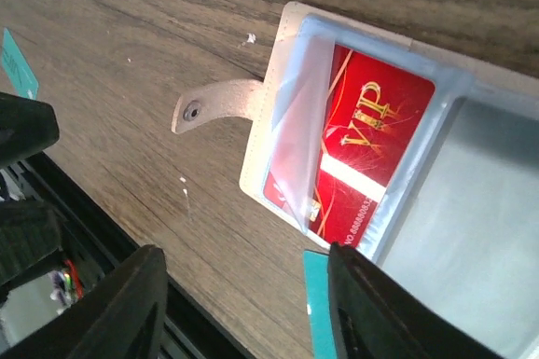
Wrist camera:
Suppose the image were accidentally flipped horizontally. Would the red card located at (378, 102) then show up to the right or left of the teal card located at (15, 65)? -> left
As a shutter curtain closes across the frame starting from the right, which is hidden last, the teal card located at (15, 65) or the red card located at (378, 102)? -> the teal card
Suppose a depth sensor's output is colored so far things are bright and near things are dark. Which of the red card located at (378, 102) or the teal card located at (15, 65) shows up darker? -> the red card
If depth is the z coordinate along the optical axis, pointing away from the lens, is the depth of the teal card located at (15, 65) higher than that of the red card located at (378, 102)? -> yes
